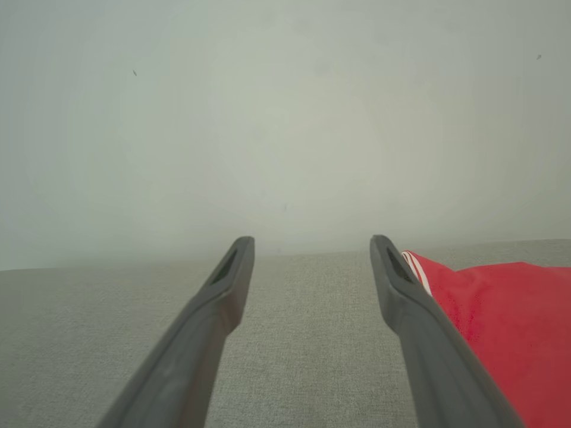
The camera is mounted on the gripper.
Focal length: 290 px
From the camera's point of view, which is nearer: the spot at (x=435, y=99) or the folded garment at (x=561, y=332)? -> When the spot at (x=435, y=99) and the folded garment at (x=561, y=332) are compared by distance to the camera, the closer is the folded garment at (x=561, y=332).
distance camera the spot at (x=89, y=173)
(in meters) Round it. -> Along the camera's viewing axis, the spot at (x=89, y=173) is 0.52 m out.
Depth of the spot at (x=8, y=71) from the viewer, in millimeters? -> The depth of the spot at (x=8, y=71) is 462 mm.
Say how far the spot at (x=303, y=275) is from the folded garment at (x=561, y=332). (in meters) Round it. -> Measured in 3D, the distance from the spot at (x=303, y=275) to the folded garment at (x=561, y=332) is 0.23 m.
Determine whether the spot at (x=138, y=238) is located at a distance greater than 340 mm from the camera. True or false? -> True.
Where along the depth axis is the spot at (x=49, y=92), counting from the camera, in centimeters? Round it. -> The spot at (x=49, y=92) appears at a camera distance of 47 cm.
